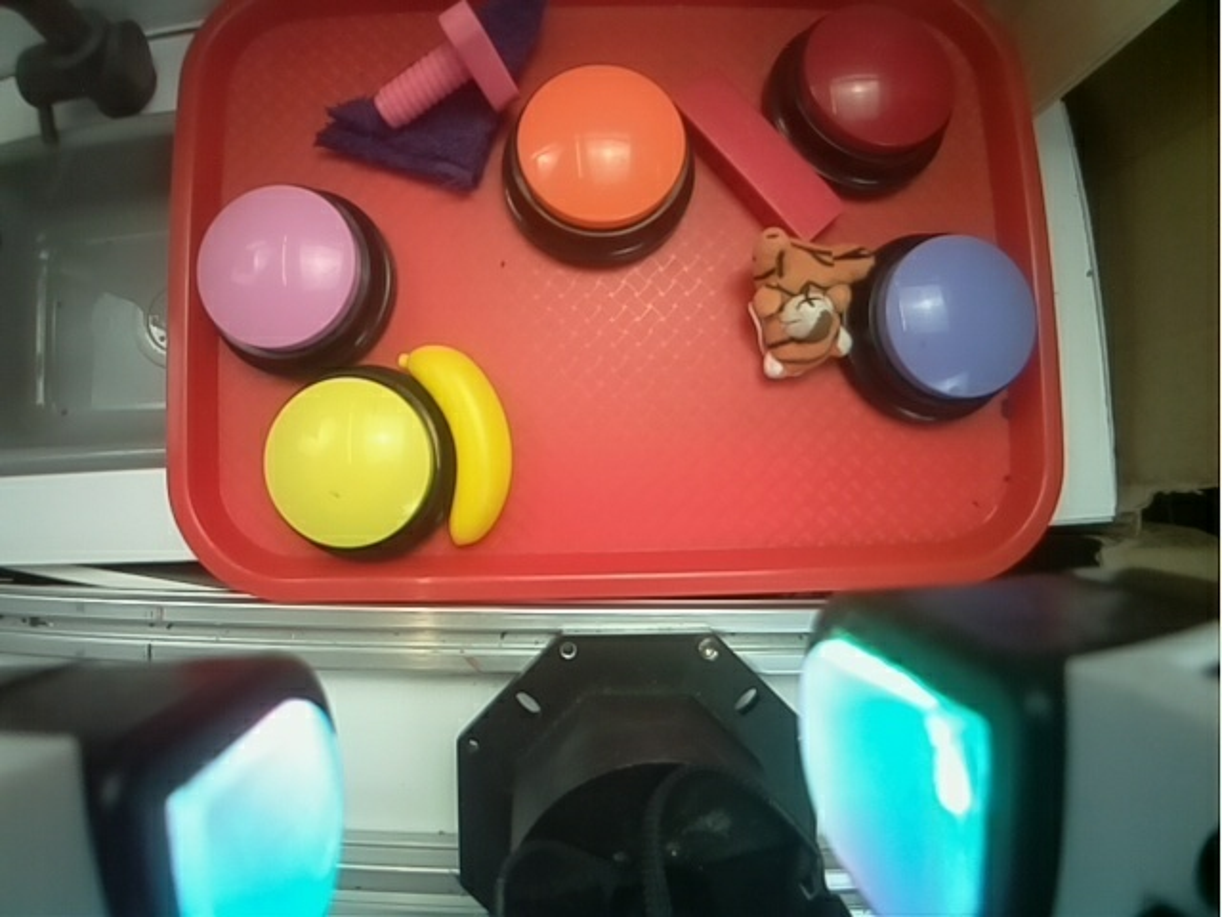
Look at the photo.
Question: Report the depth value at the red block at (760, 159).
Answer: Roughly 11.0 inches

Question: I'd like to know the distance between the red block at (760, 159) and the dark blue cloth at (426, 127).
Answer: Roughly 6.0 inches

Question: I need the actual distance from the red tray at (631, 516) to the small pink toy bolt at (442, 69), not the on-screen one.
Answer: Roughly 8.3 inches

